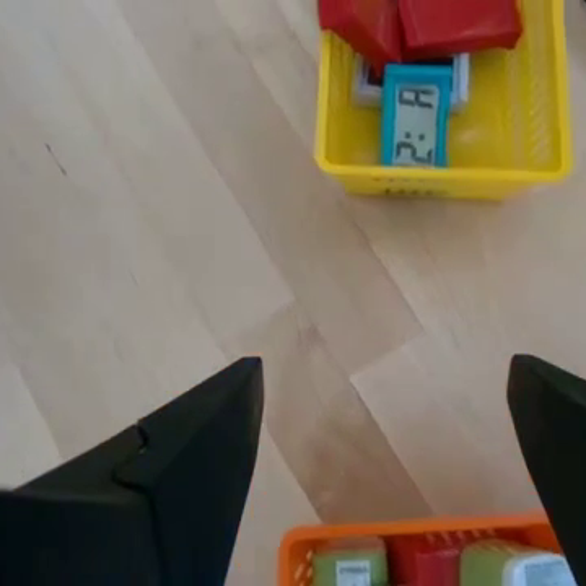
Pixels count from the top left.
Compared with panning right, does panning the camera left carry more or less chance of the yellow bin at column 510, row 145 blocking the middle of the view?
less
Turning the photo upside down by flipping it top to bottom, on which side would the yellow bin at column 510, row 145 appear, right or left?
right
